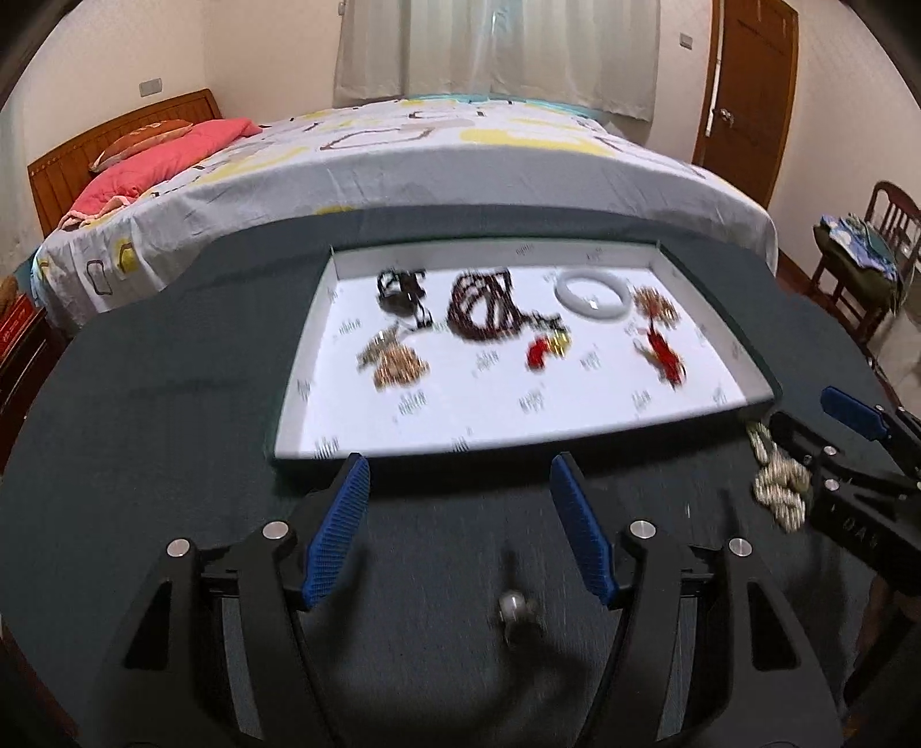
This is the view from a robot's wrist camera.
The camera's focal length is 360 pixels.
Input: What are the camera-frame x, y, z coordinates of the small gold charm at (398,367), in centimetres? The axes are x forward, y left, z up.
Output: (22.6, 4.0, 0.3)
